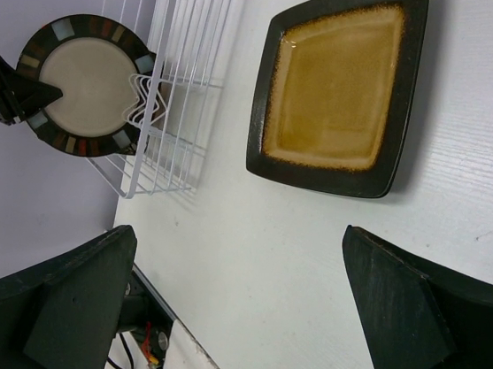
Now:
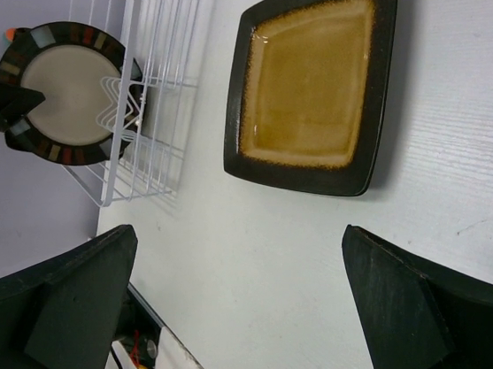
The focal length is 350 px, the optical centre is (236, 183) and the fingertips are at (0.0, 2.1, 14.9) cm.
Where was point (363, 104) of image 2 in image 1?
[388, 110]
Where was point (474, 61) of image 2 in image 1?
out of view
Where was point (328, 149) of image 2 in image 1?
[351, 152]
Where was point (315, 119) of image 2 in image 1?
[339, 123]
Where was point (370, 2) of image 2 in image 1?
[400, 12]
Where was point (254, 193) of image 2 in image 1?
[275, 192]
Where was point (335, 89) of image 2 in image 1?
[361, 95]
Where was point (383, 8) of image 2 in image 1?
[413, 18]
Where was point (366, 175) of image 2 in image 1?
[388, 179]
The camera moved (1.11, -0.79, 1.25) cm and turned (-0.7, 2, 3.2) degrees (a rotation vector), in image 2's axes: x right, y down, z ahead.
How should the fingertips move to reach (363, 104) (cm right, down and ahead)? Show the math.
Same point in image 1: (388, 110)
Lens distortion: small
Corrected for the turn = (388, 110) rotated by (0.7, -2, -3.2) degrees = (370, 99)
Disparity in x = 370 - 363 = 7 px, too small to triangulate
Depth ≈ 28.7 cm
Right of the camera = (x - centre x) * depth / focal length = (363 - 236) * 28.7 / 350 = 10.4 cm
Down from the camera = (y - centre y) * depth / focal length = (104 - 183) * 28.7 / 350 = -6.5 cm
Offset = (right, down, depth) - fingertips = (10.4, -6.5, 28.7) - (0.0, 2.1, 14.9) = (10.4, -8.6, 13.8) cm
If I closed now, would that point be between the fingertips? no
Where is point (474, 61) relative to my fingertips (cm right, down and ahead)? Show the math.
Same point in image 1: out of view, so can't triangulate
Depth ≈ 24.1 cm
Right of the camera ≈ 16.7 cm
Down from the camera ≈ -8.5 cm
Offset = (right, down, depth) - fingertips = (16.7, -8.5, 24.1) - (0.0, 2.1, 14.9) = (16.7, -10.6, 9.2) cm
If I closed now, would that point be between the fingertips? no
